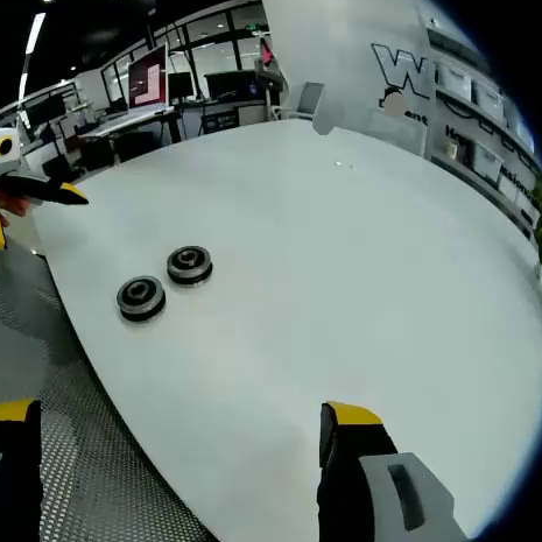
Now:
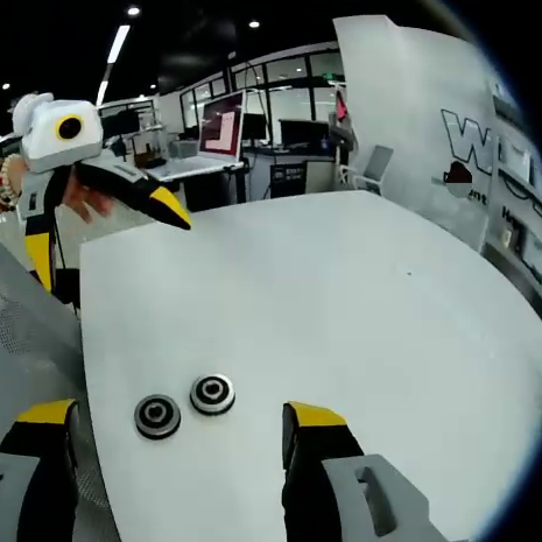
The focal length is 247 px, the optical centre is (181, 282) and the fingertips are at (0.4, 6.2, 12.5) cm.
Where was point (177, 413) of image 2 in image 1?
[160, 287]
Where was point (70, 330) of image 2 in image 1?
[35, 271]
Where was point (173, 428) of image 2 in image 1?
[157, 303]
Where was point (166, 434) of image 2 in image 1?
[152, 306]
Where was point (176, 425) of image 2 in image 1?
[161, 300]
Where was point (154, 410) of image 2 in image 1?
[136, 289]
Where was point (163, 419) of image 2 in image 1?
[146, 294]
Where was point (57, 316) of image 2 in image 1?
[20, 262]
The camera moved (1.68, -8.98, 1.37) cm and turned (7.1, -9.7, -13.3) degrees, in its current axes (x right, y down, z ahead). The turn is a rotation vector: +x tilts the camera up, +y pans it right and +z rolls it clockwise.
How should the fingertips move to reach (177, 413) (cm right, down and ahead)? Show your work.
Match in image 1: (160, 287)
Lens distortion: too large to triangulate
Depth by eye ≈ 20.3 cm
Right of the camera ≈ -0.4 cm
Down from the camera ≈ 11.9 cm
From the fingertips = (right, down, depth) - fingertips = (-0.4, 11.9, 20.3) - (0.4, 6.2, 12.5) = (-0.8, 5.7, 7.8) cm
Between the fingers? no
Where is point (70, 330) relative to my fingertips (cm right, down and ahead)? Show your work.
Match in image 1: (35, 271)
Lens distortion: too large to triangulate
Depth by eye ≈ 33.1 cm
Right of the camera ≈ -16.2 cm
Down from the camera ≈ 6.9 cm
From the fingertips = (right, down, depth) - fingertips = (-16.2, 6.9, 33.1) - (0.4, 6.2, 12.5) = (-16.6, 0.7, 20.6) cm
Between the fingers? no
